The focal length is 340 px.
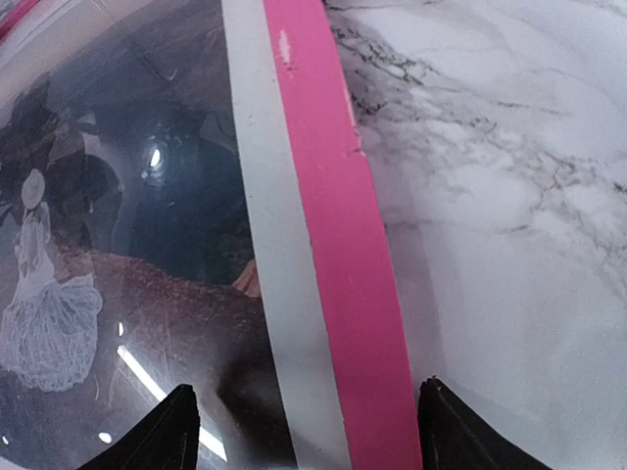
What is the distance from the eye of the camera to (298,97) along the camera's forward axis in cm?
9.3

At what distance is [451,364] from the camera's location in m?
0.096

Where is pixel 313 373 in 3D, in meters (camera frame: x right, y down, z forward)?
(0.002, 0.042, 0.094)

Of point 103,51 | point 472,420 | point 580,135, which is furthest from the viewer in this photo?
point 103,51

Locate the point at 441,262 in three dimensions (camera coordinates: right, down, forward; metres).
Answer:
(0.043, 0.009, 0.100)

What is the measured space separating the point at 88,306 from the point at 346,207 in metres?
0.106

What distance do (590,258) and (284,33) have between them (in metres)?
0.129

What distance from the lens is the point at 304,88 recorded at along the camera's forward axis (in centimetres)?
9.3

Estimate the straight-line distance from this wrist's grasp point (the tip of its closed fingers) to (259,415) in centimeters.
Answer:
1.7

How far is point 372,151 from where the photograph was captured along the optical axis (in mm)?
109

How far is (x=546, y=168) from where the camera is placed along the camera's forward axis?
0.310ft

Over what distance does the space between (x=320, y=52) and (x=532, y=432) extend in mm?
147

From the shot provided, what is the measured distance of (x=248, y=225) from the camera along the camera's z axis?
105 millimetres

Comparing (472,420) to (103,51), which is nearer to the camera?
(472,420)

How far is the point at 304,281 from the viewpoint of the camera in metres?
0.099

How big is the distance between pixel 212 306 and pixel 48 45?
0.706 ft

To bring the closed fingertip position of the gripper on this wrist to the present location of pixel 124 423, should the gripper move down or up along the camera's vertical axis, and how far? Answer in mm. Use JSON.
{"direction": "down", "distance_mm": 24}

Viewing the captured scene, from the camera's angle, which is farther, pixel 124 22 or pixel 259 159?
pixel 124 22

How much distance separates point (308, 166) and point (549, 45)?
0.114 meters

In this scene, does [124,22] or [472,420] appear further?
[124,22]

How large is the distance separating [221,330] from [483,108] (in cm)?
11.6

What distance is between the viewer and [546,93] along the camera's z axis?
9.6cm

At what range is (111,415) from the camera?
107 millimetres

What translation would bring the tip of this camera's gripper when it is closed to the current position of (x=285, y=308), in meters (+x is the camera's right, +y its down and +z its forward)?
(-0.007, -0.029, 0.006)

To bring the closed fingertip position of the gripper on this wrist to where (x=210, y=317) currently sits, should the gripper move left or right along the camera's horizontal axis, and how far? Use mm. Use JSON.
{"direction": "left", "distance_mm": 32}

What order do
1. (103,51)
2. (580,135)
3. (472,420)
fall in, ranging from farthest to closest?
1. (103,51)
2. (580,135)
3. (472,420)

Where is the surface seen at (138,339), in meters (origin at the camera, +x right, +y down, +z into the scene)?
(-0.060, 0.038, 0.107)
